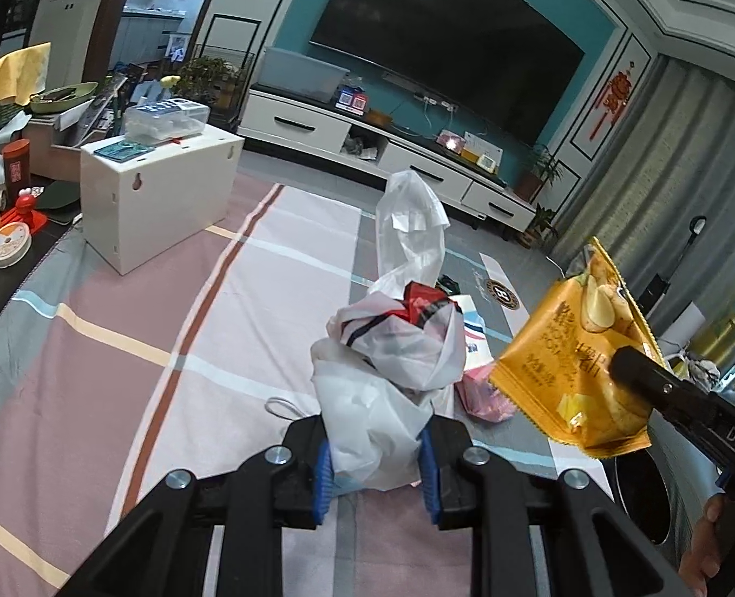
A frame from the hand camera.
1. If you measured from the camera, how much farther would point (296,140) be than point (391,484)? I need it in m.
1.60 meters
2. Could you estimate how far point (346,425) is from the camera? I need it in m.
0.09 meters
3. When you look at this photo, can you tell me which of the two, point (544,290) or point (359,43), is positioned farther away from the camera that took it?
point (544,290)
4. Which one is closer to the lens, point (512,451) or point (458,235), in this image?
point (512,451)
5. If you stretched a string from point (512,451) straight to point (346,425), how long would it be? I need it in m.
0.31 meters
